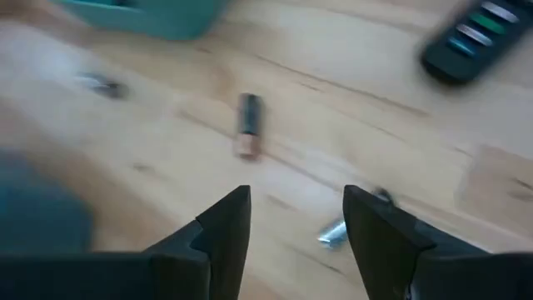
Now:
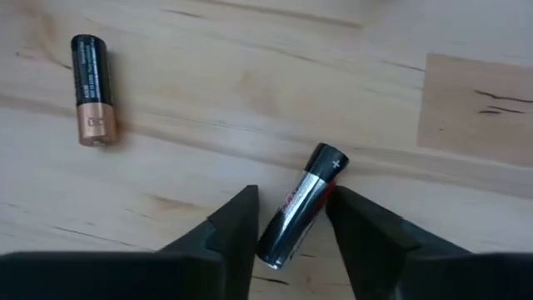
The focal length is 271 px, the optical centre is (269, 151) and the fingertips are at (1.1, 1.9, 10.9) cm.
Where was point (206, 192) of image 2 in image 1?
[298, 201]
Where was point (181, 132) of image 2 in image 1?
[293, 161]
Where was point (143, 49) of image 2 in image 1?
[281, 106]
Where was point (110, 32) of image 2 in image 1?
[264, 91]
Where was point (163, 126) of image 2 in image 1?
[284, 155]
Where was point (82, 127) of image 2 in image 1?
[240, 147]
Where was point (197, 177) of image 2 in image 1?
[296, 190]
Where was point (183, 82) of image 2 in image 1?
[301, 131]
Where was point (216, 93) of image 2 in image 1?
[319, 142]
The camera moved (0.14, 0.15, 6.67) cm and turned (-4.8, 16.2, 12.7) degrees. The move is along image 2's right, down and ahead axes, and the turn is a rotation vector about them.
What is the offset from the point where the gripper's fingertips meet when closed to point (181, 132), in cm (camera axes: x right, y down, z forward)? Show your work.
Same point in image 1: (293, 161)
Lens distortion: small
Corrected for the turn = (293, 161) rotated by (4.8, -16.2, -12.7) degrees = (215, 141)
Disparity in x = 215 - 181 = 34 px
Pixels from centre = 215 - 269 = -54 px
Depth = (focal length * move right - pixels from centre * move ahead) / disparity = (271 * 0.14 - (-54) * 6.67) / 34 = (37.94 - (-360.18)) / 34 = 398.12 / 34 = 11.7 cm
Right of the camera = (x - centre x) * depth / focal length = (181 - 269) * 11.7 / 271 = -3.8 cm
Down from the camera = (y - centre y) * depth / focal length = (132 - 151) * 11.7 / 271 = -0.8 cm
Offset = (right, down, depth) - fingertips = (-3.8, -0.8, 11.7) - (1.1, 1.9, 10.9) = (-4.9, -2.7, 0.8) cm
Would closing now pinch that exact spot? no
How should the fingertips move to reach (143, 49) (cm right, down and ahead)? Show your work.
Same point in image 1: (281, 106)
Lens distortion: small
Corrected for the turn = (281, 106) rotated by (4.8, -16.2, -12.7) degrees = (190, 88)
Disparity in x = 190 - 143 = 47 px
Pixels from centre = 190 - 269 = -79 px
Depth = (focal length * move right - pixels from centre * move ahead) / disparity = (271 * 0.14 - (-79) * 6.67) / 47 = (37.94 - (-526.93)) / 47 = 564.87 / 47 = 12.0 cm
Right of the camera = (x - centre x) * depth / focal length = (143 - 269) * 12.0 / 271 = -5.6 cm
Down from the camera = (y - centre y) * depth / focal length = (49 - 151) * 12.0 / 271 = -4.5 cm
Offset = (right, down, depth) - fingertips = (-5.6, -4.5, 12.0) - (1.1, 1.9, 10.9) = (-6.7, -6.4, 1.1) cm
Would closing now pinch that exact spot? no
